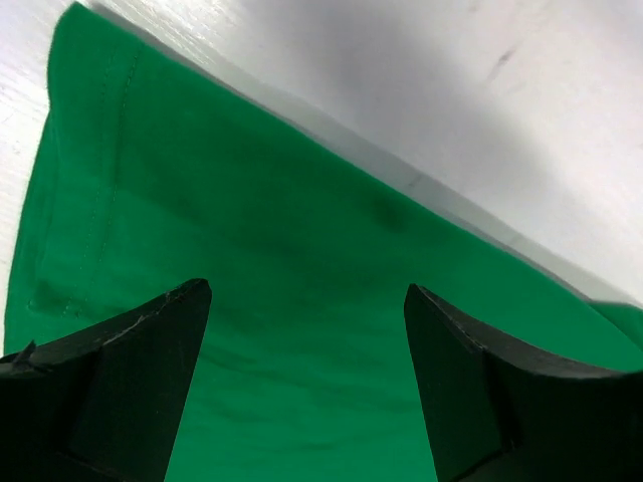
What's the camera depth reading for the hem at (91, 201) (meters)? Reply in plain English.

The hem at (91, 201) lies at roughly 0.158 m from the camera.

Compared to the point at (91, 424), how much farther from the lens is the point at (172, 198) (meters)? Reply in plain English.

Relative to the camera, the point at (172, 198) is deeper than the point at (91, 424) by 0.085 m.

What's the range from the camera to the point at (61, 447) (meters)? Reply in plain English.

The point at (61, 447) is at a depth of 0.068 m.

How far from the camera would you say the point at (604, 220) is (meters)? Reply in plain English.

The picture puts the point at (604, 220) at a depth of 0.186 m.

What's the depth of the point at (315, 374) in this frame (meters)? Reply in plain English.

The camera sees the point at (315, 374) at a depth of 0.230 m.

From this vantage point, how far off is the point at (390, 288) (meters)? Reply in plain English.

The point at (390, 288) sits 0.196 m from the camera.

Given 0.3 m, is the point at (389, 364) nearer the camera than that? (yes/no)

yes

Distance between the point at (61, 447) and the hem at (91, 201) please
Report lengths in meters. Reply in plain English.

From the point at (61, 447) to the hem at (91, 201) it is 0.115 m.

